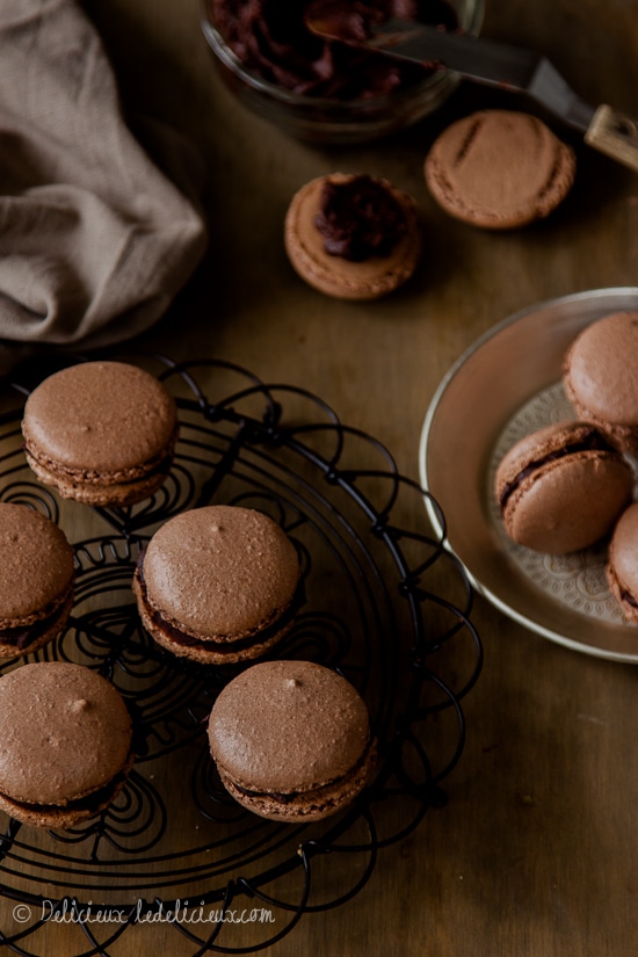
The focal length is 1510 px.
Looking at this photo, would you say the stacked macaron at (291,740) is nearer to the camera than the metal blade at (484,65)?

yes

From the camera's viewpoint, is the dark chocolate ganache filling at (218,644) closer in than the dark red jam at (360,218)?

yes

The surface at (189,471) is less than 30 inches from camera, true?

yes

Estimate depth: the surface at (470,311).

20.0 inches

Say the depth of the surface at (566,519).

17.6 inches

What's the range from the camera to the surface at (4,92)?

19.3 inches

